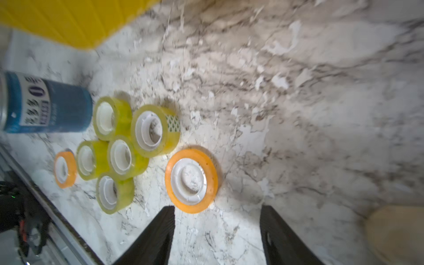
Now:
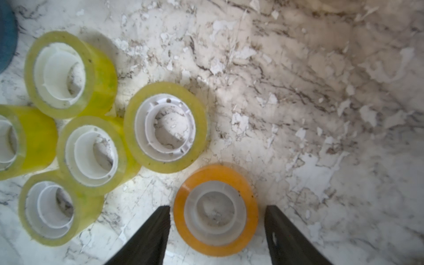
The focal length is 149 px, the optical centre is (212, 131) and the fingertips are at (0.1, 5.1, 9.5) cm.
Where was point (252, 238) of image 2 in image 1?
[219, 199]
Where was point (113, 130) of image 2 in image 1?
[128, 140]
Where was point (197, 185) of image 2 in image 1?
[175, 164]
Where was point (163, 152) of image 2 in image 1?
[151, 145]
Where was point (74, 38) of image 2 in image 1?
[108, 97]
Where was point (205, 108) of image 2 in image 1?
[172, 113]
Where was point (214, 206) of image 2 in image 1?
[191, 179]
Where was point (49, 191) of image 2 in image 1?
[108, 183]
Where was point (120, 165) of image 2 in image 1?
[132, 159]
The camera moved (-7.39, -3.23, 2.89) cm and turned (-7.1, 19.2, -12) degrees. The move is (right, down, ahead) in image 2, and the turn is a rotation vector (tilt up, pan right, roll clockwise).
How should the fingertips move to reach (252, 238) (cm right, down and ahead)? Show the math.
In image 1: (219, 199)
Lens distortion: small
With the camera's turn undone = (219, 199) rotated by (7.1, -19.2, 12) degrees = (156, 176)
Disparity in x = 156 - 252 = -96 px
Pixels from centre = 156 - 212 = -56 px
Depth = (focal length * move right - pixels from centre * move ahead) / disparity = (149 * (-7.39) - (-56) * 2.89) / (-96) = (-1101.11 - (-161.84)) / (-96) = -939.27 / (-96) = 9.8 cm
Right of the camera: about 2.6 cm
Down from the camera: about 6.6 cm
Offset = (right, down, depth) - fingertips = (2.6, 6.6, 9.8) - (0.1, 5.1, 9.5) = (2.5, 1.5, 0.3) cm
If I closed now, would that point be between the fingertips? maybe
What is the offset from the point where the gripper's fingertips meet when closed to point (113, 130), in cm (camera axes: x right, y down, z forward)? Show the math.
In image 1: (128, 140)
Lens distortion: small
With the camera's turn undone = (128, 140) rotated by (7.1, -19.2, 12) degrees = (44, 91)
Disparity in x = 44 - 113 = -69 px
Pixels from centre = 44 - 212 = -168 px
Depth = (focal length * move right - pixels from centre * move ahead) / disparity = (149 * (-7.39) - (-168) * 2.89) / (-69) = (-1101.11 - (-485.52)) / (-69) = -615.59 / (-69) = 8.9 cm
Right of the camera = (x - centre x) * depth / focal length = (113 - 212) * 8.9 / 149 = -5.9 cm
Down from the camera = (y - centre y) * depth / focal length = (130 - 131) * 8.9 / 149 = -0.1 cm
Offset = (right, down, depth) - fingertips = (-5.9, -0.1, 8.9) - (0.1, 5.1, 9.5) = (-6.0, -5.2, -0.6) cm
If I closed now, would that point be between the fingertips? no
